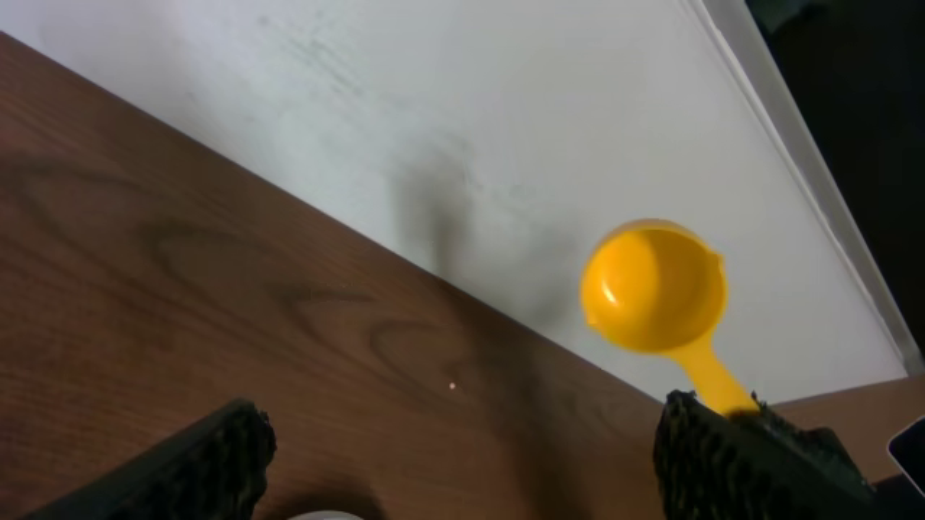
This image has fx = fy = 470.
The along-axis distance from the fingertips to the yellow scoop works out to 13.2 cm.
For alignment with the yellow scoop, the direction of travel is right.
